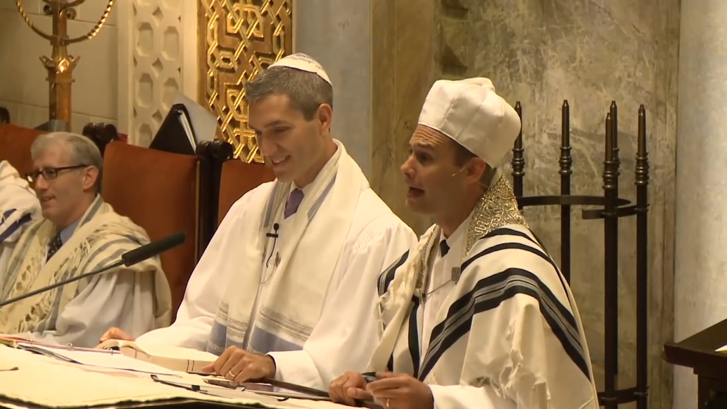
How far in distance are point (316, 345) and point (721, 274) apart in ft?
7.56

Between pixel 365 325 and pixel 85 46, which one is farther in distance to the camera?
pixel 85 46

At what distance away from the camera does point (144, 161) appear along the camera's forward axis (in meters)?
10.2

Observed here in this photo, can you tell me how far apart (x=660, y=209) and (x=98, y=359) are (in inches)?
167

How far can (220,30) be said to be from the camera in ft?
42.7

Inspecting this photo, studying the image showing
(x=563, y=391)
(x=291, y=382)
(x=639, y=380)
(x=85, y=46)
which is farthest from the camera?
(x=85, y=46)

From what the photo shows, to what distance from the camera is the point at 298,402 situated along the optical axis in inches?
205

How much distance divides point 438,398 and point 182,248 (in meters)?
4.69

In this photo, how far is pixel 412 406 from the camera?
17.3 ft

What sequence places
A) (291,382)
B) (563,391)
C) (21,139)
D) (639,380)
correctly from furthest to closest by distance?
1. (21,139)
2. (639,380)
3. (291,382)
4. (563,391)

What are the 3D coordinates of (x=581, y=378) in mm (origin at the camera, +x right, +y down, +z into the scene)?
(504, 401, 5523)

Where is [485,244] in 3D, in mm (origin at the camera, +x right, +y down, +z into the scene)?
(290, 94, 5684)

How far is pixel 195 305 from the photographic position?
8.03 meters

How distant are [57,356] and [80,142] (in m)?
4.12

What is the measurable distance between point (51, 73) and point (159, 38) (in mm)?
637

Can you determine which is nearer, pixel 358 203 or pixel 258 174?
pixel 358 203

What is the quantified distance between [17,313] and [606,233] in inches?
93.1

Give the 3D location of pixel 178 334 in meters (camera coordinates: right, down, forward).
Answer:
(-0.60, 0.42, 7.73)

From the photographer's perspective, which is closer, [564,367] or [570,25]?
[564,367]

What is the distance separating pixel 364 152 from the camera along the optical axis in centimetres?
1046

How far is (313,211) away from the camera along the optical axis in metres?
7.50

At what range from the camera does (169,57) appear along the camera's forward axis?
1333cm

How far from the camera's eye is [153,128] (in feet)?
44.6
